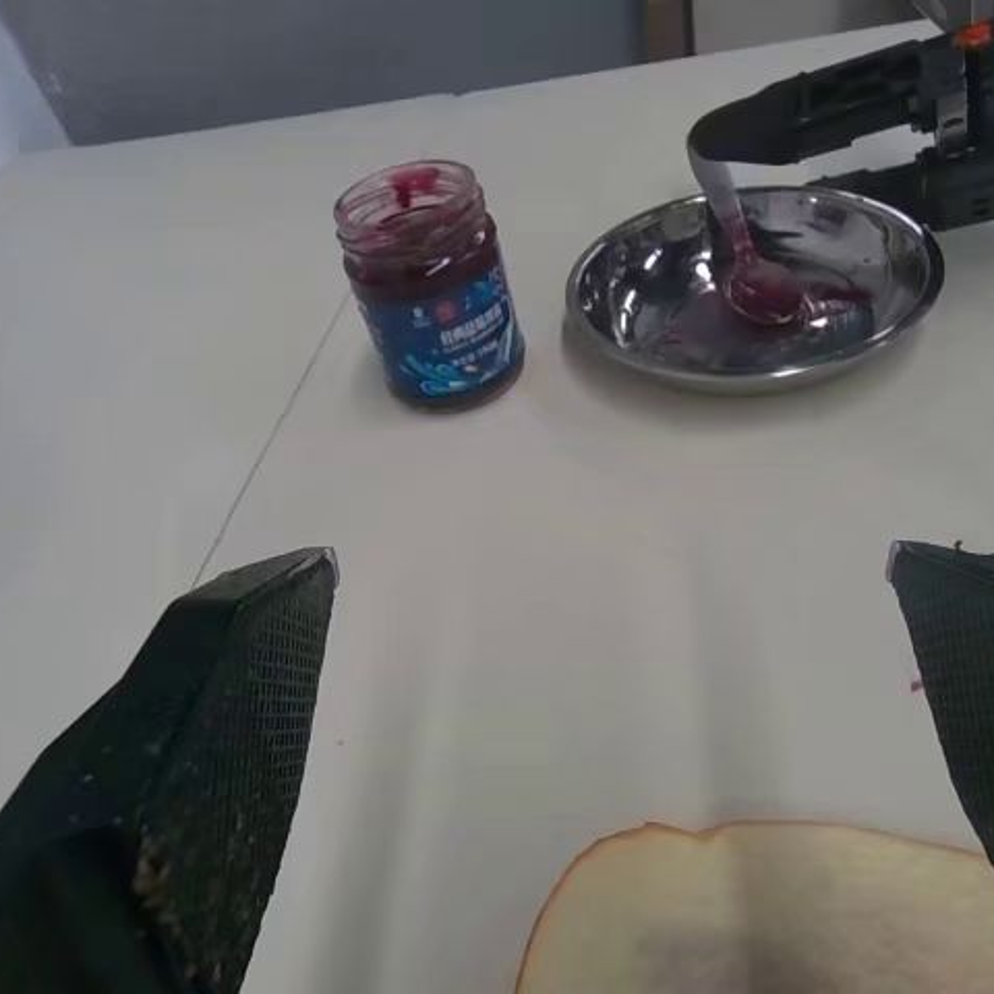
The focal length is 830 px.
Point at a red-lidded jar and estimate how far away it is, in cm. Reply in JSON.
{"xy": [417, 232], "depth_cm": 27.2}
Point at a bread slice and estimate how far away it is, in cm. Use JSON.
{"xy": [748, 905], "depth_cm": 16.6}
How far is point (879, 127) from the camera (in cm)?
27.7
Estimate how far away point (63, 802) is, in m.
0.057
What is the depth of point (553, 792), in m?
0.200
